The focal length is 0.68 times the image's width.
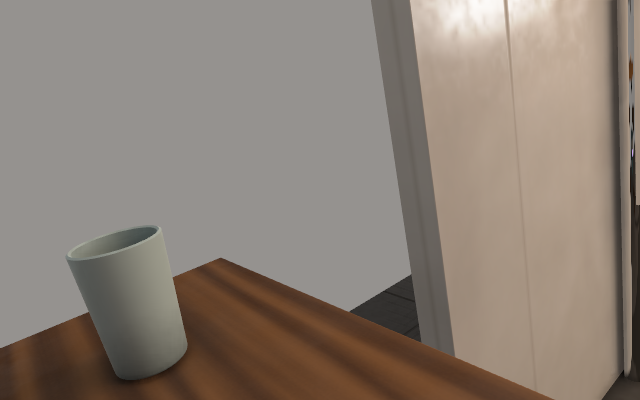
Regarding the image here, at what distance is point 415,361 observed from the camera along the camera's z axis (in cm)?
25.7

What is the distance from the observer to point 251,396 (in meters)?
0.254

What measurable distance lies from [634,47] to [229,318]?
3.527 feet

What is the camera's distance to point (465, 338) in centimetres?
73.7

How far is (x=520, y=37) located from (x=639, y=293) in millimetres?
780

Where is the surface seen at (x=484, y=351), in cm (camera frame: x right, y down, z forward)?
(29.0, 26.7, 77.7)

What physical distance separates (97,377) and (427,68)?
1.763ft

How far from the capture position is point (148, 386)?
0.283m

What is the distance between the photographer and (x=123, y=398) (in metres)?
0.276

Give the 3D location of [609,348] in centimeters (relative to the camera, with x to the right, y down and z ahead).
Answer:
(75.7, 38.8, 115.3)

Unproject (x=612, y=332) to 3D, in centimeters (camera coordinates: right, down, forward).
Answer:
(76.7, 34.7, 115.6)

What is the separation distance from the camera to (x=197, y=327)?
0.348 m

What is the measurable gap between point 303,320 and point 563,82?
2.643 ft

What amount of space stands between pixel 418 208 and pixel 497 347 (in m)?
0.328

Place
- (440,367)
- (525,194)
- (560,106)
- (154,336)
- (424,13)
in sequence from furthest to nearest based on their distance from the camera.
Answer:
(560,106)
(525,194)
(424,13)
(154,336)
(440,367)

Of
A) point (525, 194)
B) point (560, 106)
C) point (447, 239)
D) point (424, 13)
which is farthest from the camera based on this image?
point (560, 106)

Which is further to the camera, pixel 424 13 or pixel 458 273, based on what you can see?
pixel 458 273

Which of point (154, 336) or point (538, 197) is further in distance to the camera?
point (538, 197)

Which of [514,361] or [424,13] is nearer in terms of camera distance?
[424,13]

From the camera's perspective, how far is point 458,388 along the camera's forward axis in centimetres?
22.9

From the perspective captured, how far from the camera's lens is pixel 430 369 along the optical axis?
24.8 cm

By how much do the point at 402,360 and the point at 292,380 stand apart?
0.217ft

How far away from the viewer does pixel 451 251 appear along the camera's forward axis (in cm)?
69.2
